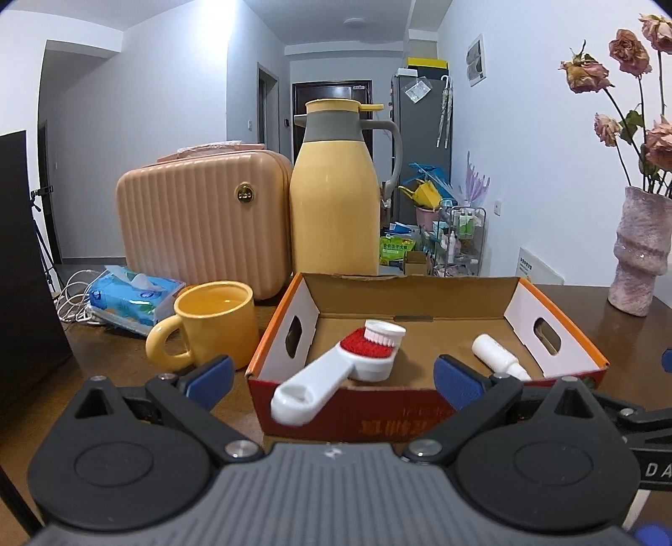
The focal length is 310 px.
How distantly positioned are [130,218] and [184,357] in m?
0.283

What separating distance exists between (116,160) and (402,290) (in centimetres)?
341.1

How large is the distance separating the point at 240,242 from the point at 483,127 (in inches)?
79.32

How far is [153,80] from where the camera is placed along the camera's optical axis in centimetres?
218.9

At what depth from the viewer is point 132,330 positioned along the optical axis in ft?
1.254

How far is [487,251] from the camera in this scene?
1854 millimetres

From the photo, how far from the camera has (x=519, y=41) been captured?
1.021 m

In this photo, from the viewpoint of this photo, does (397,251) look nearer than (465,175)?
No

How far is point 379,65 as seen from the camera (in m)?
3.765

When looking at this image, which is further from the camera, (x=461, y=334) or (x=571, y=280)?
(x=571, y=280)

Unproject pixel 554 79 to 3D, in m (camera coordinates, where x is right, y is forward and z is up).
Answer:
(0.905, 0.850, 0.830)

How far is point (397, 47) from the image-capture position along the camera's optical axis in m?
3.454

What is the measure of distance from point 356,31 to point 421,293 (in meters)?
4.240

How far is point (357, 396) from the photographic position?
0.218m

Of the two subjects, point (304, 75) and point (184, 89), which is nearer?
point (184, 89)

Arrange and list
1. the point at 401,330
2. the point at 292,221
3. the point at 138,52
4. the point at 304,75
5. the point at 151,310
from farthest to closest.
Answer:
the point at 304,75, the point at 138,52, the point at 292,221, the point at 151,310, the point at 401,330

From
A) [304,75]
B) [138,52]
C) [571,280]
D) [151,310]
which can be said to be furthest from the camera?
[304,75]

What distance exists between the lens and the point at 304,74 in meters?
3.951

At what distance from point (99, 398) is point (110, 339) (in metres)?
0.415

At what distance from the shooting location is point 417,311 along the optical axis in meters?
0.440

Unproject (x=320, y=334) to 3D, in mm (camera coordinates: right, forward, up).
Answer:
(-19, 412, -71)

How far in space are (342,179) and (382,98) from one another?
4.398 metres

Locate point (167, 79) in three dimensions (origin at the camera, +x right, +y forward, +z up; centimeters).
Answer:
(-156.5, 218.3, 188.5)
